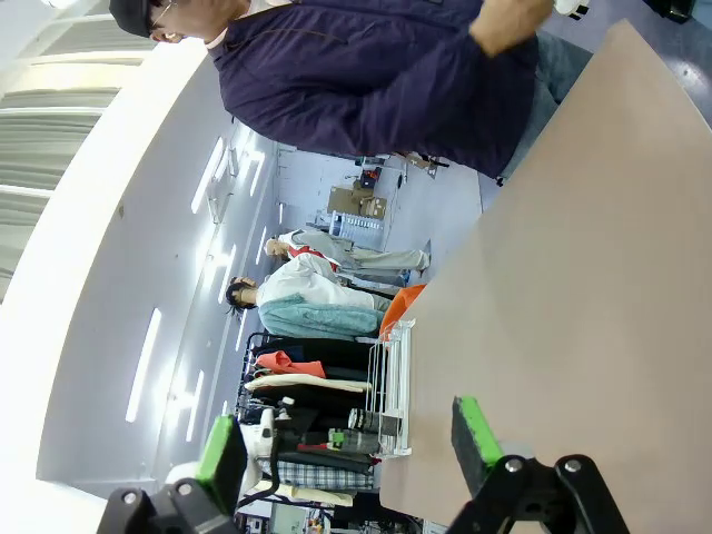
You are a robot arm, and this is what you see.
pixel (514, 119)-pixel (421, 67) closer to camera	pixel (421, 67)
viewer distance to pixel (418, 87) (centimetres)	60
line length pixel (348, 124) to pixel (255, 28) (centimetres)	27
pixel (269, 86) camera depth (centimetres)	67
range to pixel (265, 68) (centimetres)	65
